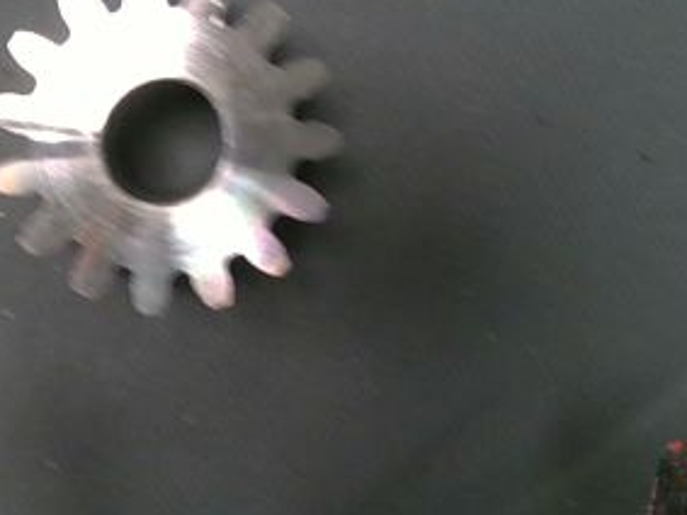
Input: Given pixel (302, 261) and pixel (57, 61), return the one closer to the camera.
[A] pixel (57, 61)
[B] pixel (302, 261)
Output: A
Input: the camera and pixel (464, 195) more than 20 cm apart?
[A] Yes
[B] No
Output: B
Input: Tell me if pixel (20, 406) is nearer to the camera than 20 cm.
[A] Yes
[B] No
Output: A
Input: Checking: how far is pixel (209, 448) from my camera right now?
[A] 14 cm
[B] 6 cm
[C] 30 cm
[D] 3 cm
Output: A
